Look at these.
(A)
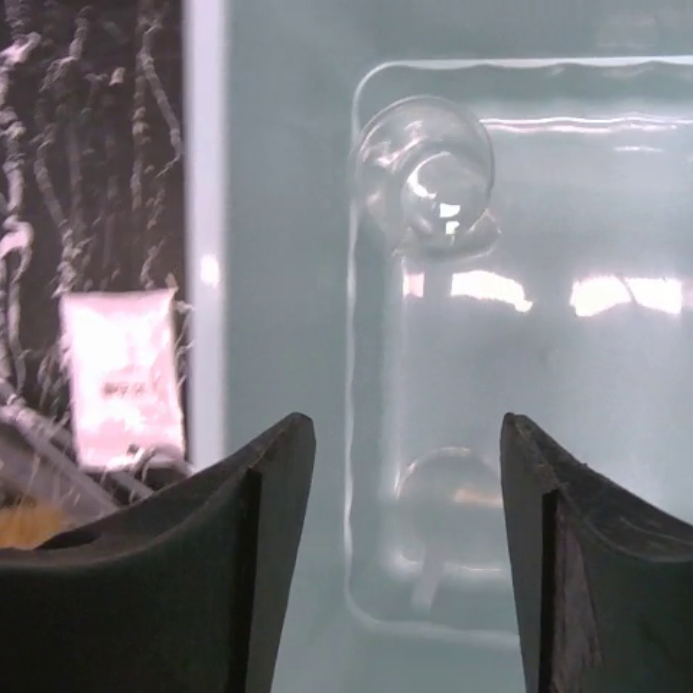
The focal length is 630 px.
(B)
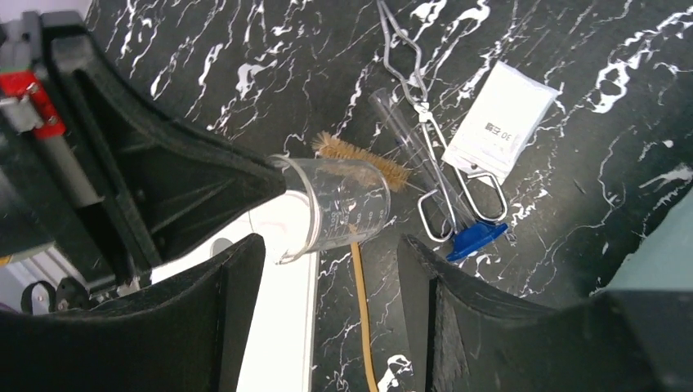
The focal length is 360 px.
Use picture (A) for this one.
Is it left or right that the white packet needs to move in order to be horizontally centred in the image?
right
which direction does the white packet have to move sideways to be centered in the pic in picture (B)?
left
